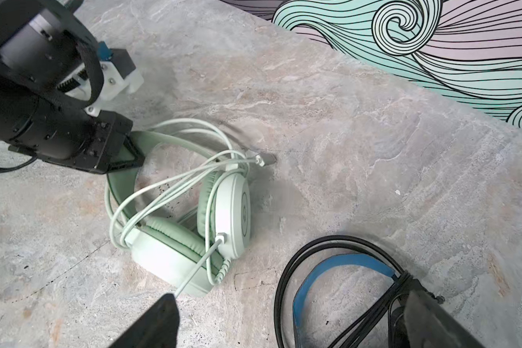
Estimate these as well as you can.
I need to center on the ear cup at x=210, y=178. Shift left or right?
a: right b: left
b
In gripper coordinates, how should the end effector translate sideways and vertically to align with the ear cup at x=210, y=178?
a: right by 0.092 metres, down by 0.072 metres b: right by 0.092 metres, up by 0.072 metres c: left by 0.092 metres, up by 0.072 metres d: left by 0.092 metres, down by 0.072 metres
d
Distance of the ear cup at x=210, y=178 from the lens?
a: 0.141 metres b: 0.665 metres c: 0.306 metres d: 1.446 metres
c
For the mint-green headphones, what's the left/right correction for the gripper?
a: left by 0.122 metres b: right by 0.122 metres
a
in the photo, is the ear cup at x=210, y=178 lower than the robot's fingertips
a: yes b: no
b
